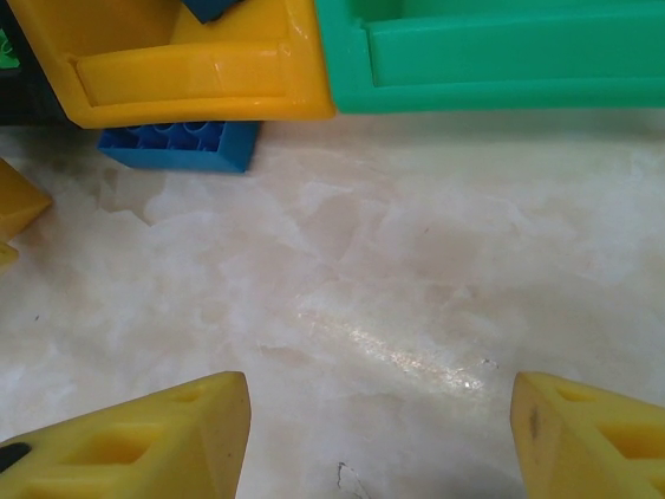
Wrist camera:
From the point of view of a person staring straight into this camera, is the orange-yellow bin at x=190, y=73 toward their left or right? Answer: right
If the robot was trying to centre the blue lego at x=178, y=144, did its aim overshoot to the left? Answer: no
